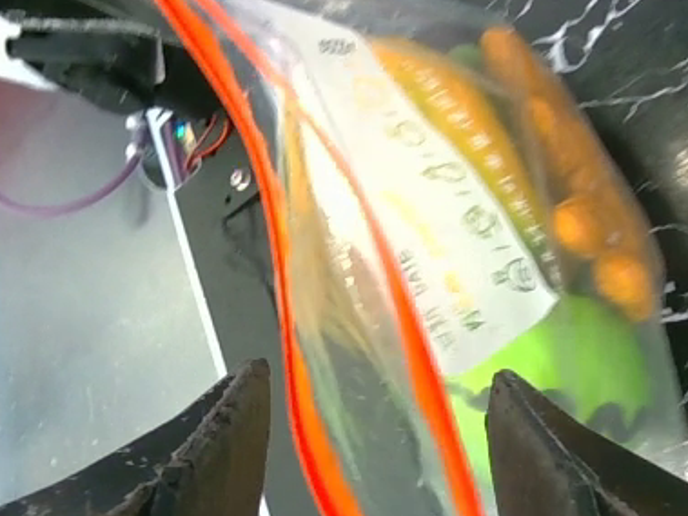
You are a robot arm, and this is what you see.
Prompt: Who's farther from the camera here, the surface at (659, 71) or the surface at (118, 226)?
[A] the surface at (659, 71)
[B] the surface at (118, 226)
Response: [B] the surface at (118, 226)

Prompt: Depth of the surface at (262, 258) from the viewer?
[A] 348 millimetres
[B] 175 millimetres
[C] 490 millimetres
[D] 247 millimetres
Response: [C] 490 millimetres

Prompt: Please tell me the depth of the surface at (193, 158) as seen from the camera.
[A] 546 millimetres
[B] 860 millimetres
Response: [A] 546 millimetres

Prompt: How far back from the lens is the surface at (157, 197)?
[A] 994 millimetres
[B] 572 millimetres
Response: [B] 572 millimetres

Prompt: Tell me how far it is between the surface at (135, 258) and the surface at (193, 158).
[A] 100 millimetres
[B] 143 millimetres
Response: [A] 100 millimetres

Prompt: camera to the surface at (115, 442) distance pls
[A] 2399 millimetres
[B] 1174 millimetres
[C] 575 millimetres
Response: [C] 575 millimetres

